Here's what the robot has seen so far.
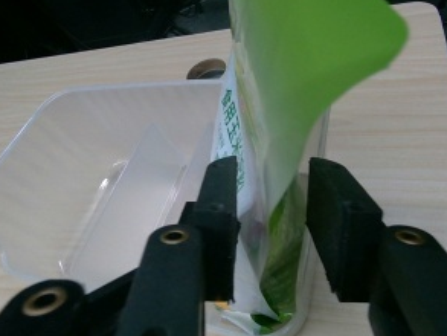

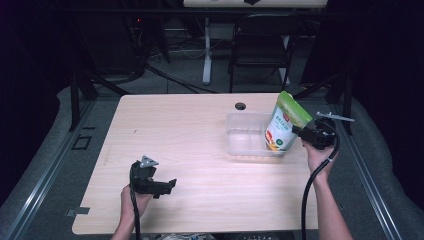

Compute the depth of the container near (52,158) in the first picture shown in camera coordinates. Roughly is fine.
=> Approx. 11 inches.
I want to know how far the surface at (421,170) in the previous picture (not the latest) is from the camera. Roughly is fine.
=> Approx. 9 inches.
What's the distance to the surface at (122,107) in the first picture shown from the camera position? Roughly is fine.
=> Approx. 11 inches.
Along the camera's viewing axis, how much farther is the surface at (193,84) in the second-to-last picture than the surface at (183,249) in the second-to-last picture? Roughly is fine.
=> Approx. 7 inches.
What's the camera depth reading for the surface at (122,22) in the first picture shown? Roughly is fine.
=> Approx. 64 inches.
